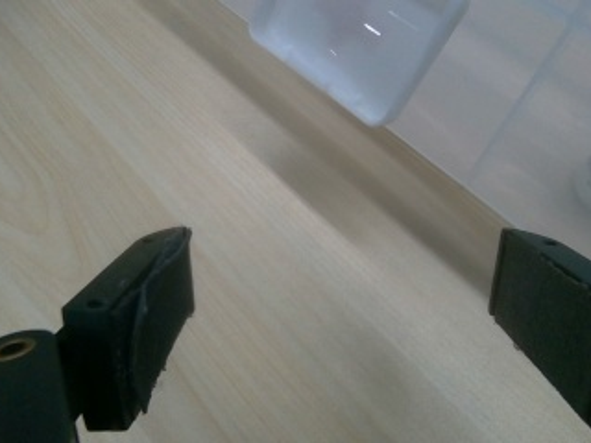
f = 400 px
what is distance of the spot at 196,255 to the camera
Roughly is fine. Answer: 0.17 metres
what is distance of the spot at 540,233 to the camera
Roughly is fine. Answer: 0.17 metres
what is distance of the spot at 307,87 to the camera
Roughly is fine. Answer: 0.21 metres
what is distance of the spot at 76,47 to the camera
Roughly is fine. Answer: 0.23 metres
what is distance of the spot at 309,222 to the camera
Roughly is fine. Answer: 0.18 metres
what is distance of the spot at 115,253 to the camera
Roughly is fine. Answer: 0.17 metres
